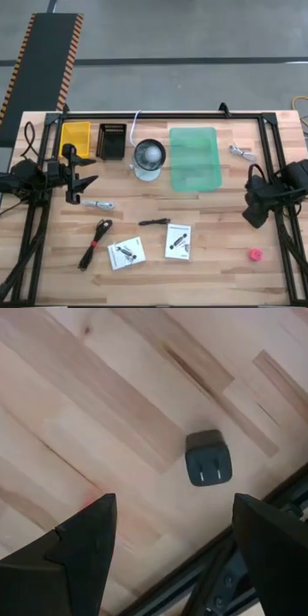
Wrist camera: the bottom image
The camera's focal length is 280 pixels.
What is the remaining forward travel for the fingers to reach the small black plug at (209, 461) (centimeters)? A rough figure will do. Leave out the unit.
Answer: 9
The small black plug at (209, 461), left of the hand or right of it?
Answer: right
